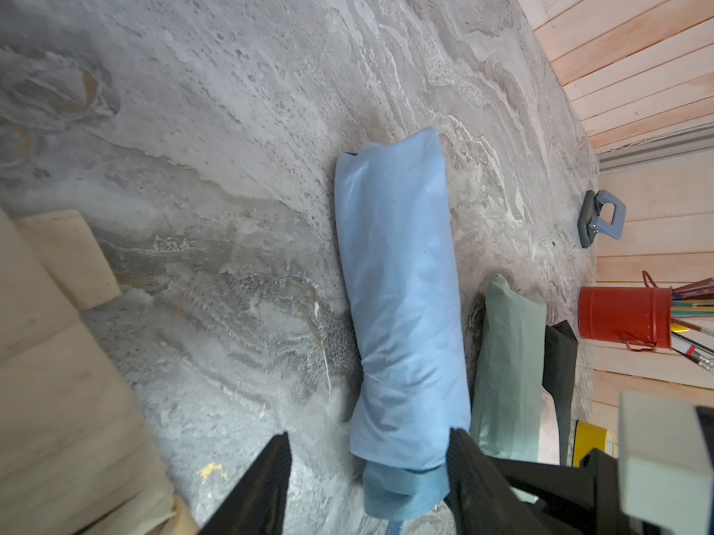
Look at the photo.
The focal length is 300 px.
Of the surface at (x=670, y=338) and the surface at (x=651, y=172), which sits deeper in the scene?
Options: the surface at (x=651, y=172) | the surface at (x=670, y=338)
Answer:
the surface at (x=651, y=172)
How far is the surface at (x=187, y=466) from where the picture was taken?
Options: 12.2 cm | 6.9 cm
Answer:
12.2 cm
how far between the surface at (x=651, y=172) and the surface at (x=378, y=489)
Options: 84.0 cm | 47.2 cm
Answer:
84.0 cm
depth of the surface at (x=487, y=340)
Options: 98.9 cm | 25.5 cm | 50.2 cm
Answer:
25.5 cm
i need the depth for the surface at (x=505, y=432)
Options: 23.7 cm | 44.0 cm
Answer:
23.7 cm
